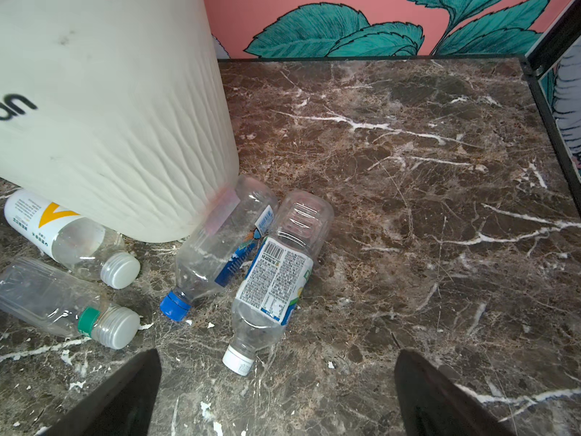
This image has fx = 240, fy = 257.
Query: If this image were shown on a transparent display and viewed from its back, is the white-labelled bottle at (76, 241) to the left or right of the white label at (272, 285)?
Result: Right.
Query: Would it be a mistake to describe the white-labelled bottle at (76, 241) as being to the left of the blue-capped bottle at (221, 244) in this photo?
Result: No.
